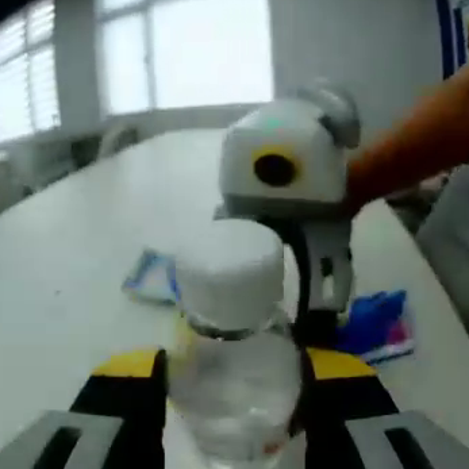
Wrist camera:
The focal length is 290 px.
Input: Could you tell me the width of the white cap @ (229, 266) in cm?
Output: It's about 3.1 centimeters across.
Input: Tell me the distance from the camera to the white cap @ (229, 266). In cm, please.
Output: That's 7.7 centimeters.
